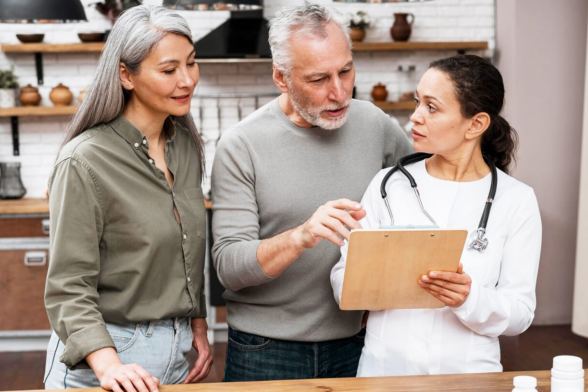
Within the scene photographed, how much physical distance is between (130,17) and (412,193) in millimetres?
862

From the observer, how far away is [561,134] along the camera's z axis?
5.08 meters

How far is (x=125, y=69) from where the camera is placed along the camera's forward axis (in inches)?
66.0

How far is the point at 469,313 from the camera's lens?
1550 mm

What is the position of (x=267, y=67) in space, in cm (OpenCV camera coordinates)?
(-22, -107, 549)

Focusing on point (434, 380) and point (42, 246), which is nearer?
point (434, 380)

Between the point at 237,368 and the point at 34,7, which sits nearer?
the point at 237,368

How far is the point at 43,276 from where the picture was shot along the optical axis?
15.2 feet

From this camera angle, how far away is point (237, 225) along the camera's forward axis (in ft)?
5.95

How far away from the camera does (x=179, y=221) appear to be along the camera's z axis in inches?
68.4

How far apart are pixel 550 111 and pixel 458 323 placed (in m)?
3.86

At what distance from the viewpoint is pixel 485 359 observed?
1.66 metres

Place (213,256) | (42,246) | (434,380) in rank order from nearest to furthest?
(434,380), (213,256), (42,246)

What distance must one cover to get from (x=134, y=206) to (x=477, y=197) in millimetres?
882

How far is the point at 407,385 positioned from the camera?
1480mm

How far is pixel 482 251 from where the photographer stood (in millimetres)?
1640

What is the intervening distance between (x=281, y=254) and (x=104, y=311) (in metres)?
0.45

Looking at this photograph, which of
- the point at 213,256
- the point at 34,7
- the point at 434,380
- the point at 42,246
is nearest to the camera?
the point at 434,380

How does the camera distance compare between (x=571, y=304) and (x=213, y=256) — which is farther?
(x=571, y=304)

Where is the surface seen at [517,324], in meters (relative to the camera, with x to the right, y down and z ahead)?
(0.54, 0.31, 1.61)

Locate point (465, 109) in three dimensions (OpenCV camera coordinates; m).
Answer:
(0.45, -0.23, 1.75)

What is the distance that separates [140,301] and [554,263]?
4.24 m

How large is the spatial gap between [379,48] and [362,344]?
12.0 ft
